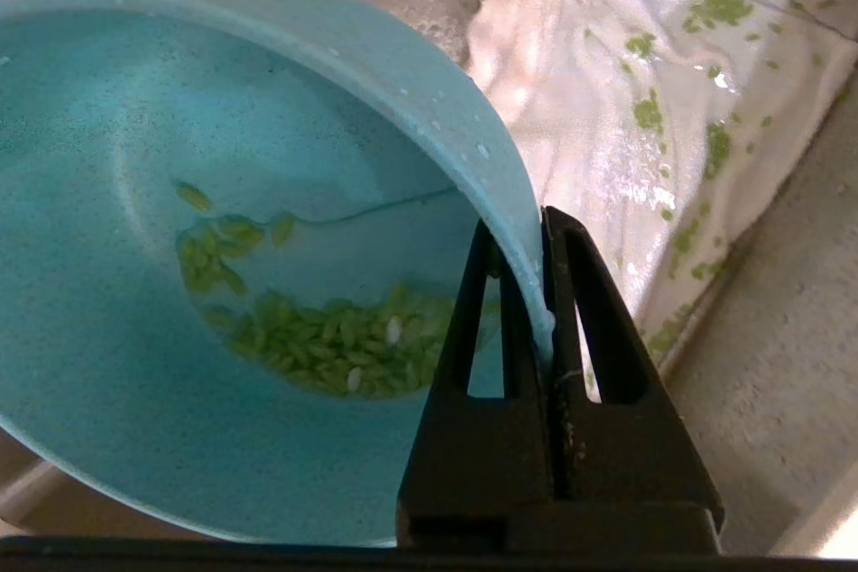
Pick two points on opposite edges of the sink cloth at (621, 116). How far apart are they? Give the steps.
Physical span ≈ 23.5 cm
Opposite edges: (472, 20), (764, 209)
Span in the image = √((764 − 472)² + (209 − 20)²) = 348 px
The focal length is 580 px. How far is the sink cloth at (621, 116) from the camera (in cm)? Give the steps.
Depth = focal length × physical span / span in the image = 580 × 23.5 / 348 = 39.2 cm
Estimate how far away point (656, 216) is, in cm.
41.0
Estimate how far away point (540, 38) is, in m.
0.382
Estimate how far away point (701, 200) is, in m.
0.401
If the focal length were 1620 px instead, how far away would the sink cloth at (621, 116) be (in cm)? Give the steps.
Depth = focal length × physical span / span in the image = 1620 × 23.5 / 348 = 109.4 cm
